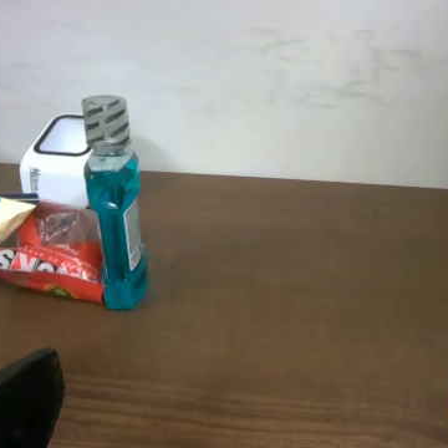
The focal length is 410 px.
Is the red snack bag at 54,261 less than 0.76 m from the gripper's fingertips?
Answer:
yep
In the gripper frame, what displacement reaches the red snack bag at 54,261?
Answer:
0.177 m left, then 0.105 m down, then 0.230 m forward
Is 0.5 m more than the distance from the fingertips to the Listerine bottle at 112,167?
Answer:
yep
